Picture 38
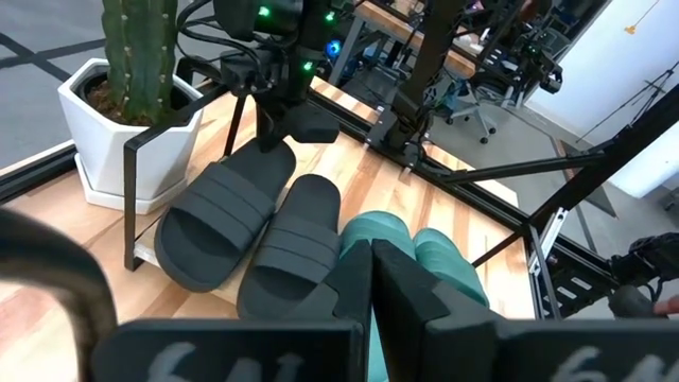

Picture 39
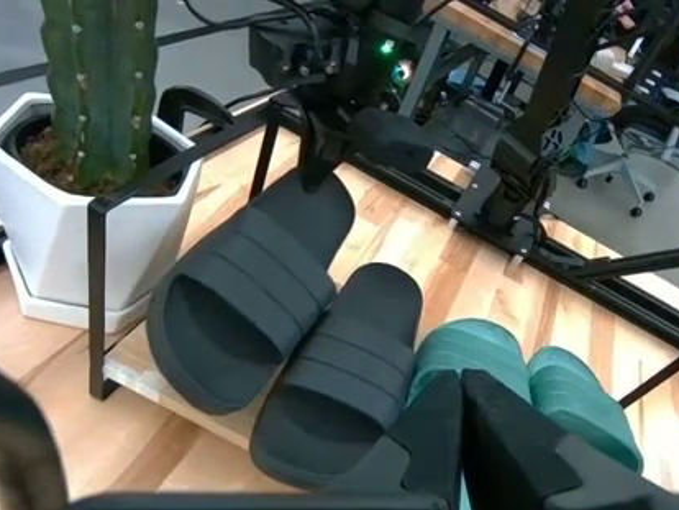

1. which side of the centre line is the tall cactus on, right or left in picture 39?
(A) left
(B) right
(A) left
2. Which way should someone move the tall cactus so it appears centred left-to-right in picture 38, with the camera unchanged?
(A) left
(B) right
(B) right
